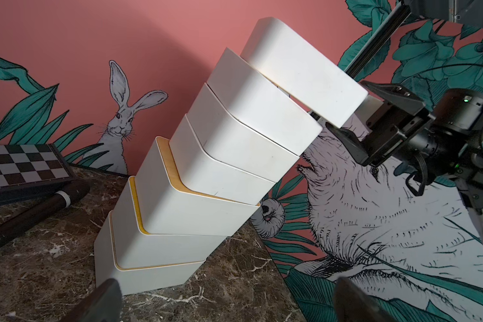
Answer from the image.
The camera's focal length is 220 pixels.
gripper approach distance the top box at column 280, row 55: 228 mm.
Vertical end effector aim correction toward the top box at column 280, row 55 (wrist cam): Up.
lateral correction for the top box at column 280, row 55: Right.
